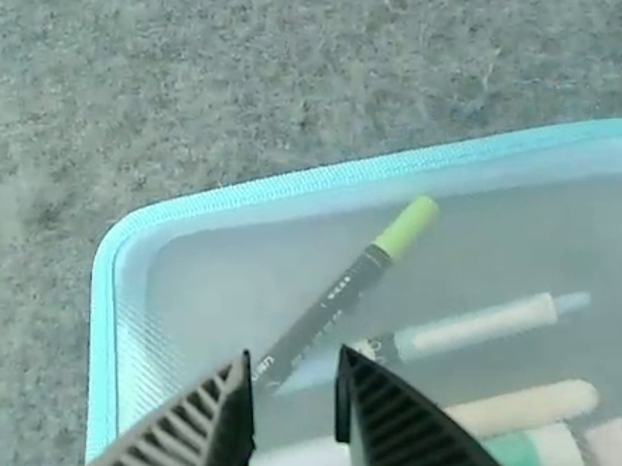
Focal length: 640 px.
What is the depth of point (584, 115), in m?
0.21
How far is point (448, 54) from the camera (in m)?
0.23
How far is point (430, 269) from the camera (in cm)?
17.2
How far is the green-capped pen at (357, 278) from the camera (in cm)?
17.5
